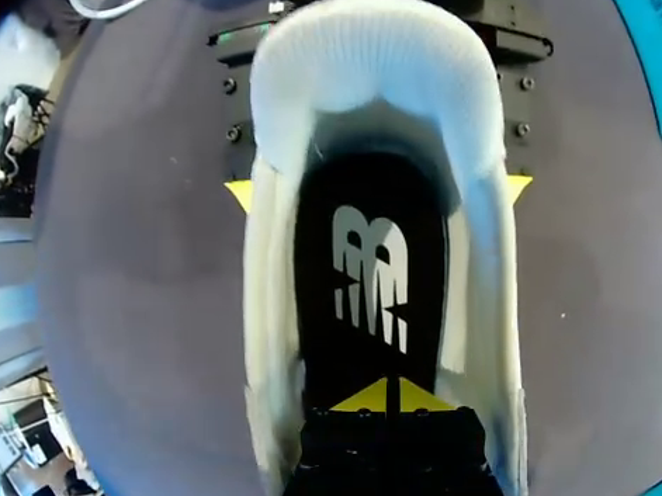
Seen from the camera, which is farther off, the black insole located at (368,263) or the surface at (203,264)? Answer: the surface at (203,264)
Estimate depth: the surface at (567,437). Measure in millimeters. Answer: 129 millimeters
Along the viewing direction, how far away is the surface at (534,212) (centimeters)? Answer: 13.6 centimeters
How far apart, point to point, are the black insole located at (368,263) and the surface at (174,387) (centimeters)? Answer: 17.2 centimeters
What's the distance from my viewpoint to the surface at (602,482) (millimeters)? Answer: 117 millimeters
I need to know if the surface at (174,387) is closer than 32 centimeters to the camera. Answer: yes
